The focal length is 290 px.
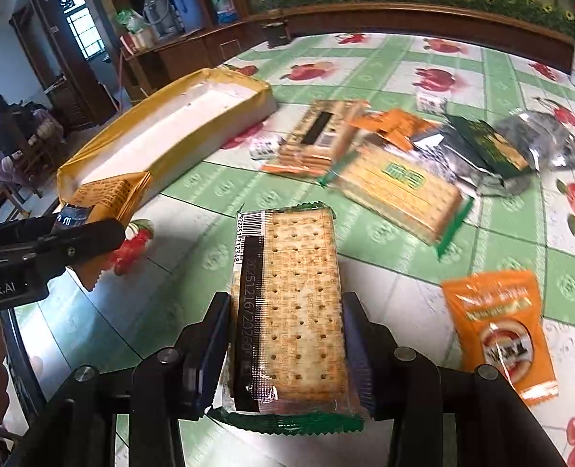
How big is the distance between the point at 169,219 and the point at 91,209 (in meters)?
0.108

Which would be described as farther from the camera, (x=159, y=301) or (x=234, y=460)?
(x=159, y=301)

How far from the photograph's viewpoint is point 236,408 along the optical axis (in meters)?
0.090

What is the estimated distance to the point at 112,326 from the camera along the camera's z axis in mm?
200

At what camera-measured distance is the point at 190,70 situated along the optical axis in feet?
4.779

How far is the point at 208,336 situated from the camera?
0.086 meters

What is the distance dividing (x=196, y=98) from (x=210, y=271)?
1.145 ft

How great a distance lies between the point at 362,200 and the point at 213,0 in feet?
5.357

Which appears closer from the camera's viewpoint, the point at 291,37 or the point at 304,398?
the point at 304,398

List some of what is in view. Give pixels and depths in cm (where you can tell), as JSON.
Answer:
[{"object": "tray", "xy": [191, 125]}, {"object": "orange sachet", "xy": [500, 334], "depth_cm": 12.0}, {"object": "cracker pack", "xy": [405, 191], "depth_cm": 19.1}]

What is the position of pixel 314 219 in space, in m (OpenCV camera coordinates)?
(0.012, -0.007, 0.135)

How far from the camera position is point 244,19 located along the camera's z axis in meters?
1.213

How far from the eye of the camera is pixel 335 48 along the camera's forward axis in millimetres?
492

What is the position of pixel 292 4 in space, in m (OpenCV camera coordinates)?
(0.030, -1.085, 1.083)

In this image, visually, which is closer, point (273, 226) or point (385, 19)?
point (273, 226)

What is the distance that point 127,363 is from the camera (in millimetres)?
175

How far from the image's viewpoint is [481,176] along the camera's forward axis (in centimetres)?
18.4

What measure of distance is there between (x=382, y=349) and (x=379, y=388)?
0.048 feet
